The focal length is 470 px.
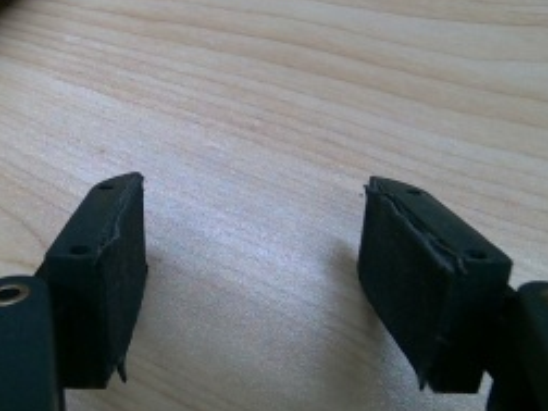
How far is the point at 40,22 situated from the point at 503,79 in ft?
0.459

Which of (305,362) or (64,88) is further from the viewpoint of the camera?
(64,88)

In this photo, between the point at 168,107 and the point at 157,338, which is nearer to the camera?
the point at 157,338

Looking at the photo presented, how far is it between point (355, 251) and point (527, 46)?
0.093 m

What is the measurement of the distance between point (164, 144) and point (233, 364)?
0.190 ft

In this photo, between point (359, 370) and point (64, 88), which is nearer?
point (359, 370)

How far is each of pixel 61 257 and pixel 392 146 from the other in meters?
0.092

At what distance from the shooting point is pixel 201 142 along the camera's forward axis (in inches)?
4.84

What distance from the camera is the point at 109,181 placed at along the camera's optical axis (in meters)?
0.088

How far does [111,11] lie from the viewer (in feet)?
0.468

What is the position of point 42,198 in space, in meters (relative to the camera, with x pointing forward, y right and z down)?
(0.109, -0.057, -0.002)

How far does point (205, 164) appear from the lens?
0.394 feet

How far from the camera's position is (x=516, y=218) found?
0.123 m

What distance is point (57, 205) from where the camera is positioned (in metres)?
0.109

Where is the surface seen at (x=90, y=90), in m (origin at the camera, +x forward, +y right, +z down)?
(0.127, -0.052, -0.032)

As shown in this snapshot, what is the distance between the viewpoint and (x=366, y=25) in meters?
0.151

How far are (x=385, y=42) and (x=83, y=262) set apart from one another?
11.9 centimetres

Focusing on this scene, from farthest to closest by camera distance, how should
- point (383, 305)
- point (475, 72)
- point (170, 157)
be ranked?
point (475, 72)
point (170, 157)
point (383, 305)

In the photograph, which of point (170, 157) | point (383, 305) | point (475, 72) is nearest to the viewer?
point (383, 305)

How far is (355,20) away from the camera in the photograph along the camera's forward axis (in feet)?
0.499

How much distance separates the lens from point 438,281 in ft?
0.235

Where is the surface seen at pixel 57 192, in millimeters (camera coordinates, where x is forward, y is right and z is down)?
(111, -53, -3)
